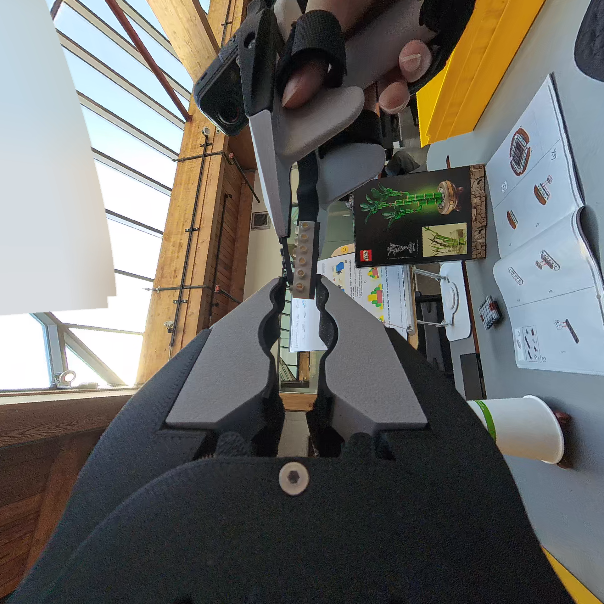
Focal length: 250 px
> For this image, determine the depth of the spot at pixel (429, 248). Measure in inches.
21.3
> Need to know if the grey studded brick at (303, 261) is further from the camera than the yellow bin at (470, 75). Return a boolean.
false
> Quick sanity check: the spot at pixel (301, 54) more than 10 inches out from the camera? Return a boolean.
false
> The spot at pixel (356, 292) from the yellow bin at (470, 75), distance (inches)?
18.9
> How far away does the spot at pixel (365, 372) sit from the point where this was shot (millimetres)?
77
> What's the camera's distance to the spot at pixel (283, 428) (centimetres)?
467.2
